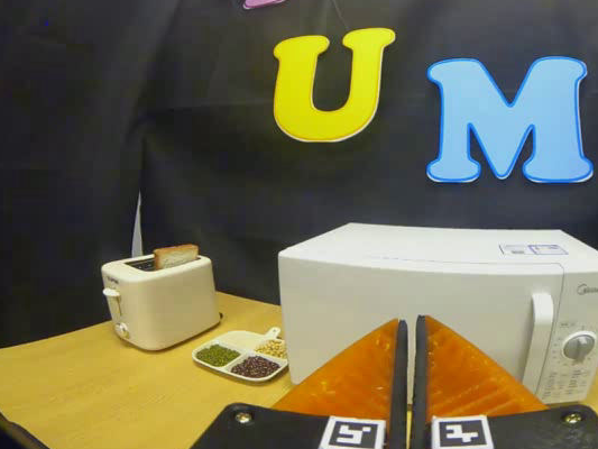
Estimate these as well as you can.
From the camera's viewpoint, is the point at column 445, row 157 closer in than the point at column 270, row 186?
Options: Yes | No

Yes

How far does the camera sit from the divided tray at column 241, row 356?
Options: 0.998 m | 0.584 m

0.584 m

Camera-to-point at column 432, row 172 range?
Options: 0.206 m | 0.687 m | 0.377 m | 1.254 m

0.687 m

